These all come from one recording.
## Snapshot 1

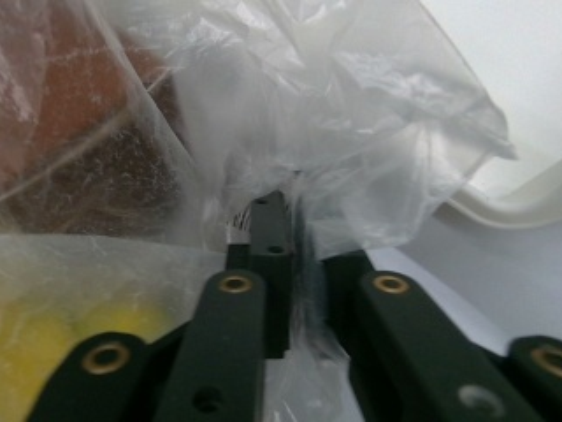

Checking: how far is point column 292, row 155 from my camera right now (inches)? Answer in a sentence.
Looking through the camera, point column 292, row 155 is about 3.9 inches away.
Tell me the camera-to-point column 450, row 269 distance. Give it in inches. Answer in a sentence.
Seen from the camera, point column 450, row 269 lies at a depth of 4.8 inches.
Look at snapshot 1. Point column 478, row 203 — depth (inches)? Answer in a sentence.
The depth of point column 478, row 203 is 4.2 inches.
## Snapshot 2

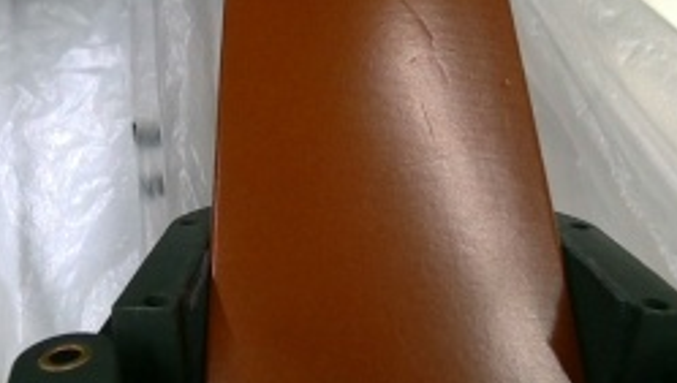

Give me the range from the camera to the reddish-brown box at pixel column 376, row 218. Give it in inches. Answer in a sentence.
The distance from the camera to the reddish-brown box at pixel column 376, row 218 is 3.5 inches.
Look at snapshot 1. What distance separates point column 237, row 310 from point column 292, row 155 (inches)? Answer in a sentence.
Measured in 3D, the distance from point column 237, row 310 to point column 292, row 155 is 1.9 inches.
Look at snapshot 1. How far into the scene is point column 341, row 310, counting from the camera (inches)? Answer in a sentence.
Relative to the camera, point column 341, row 310 sits at a depth of 3.0 inches.
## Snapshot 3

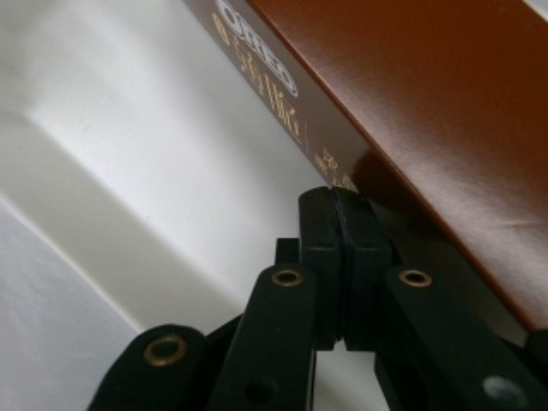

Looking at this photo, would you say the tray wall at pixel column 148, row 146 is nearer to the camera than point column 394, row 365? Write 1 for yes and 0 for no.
0
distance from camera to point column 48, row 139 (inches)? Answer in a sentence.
The depth of point column 48, row 139 is 5.8 inches.
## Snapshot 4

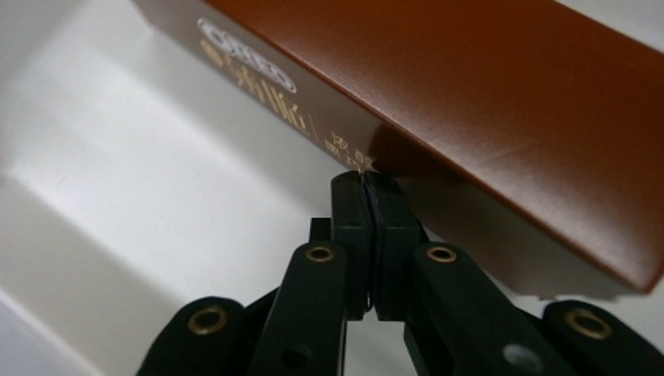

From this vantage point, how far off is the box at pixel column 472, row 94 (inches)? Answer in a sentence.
In this image, the depth of the box at pixel column 472, row 94 is roughly 2.7 inches.
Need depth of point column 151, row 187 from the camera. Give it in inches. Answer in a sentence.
The depth of point column 151, row 187 is 5.3 inches.
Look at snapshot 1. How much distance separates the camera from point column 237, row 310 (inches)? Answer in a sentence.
From where the picture was taken, point column 237, row 310 is about 2.5 inches away.
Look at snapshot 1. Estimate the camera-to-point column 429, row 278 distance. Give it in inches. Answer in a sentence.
Point column 429, row 278 appears at a camera distance of 4.8 inches.
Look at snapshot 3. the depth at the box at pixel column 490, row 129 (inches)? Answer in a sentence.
The distance from the camera to the box at pixel column 490, row 129 is 2.9 inches.
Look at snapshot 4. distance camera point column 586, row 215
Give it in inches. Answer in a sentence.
From the lens, point column 586, row 215 is about 2.8 inches away.
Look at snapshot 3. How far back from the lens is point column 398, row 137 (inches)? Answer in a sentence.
Point column 398, row 137 is at a depth of 2.9 inches.
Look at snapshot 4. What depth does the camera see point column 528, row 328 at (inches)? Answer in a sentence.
The distance between the lens and point column 528, row 328 is 2.0 inches.
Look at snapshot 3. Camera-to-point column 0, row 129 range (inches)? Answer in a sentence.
From the lens, point column 0, row 129 is about 5.7 inches away.
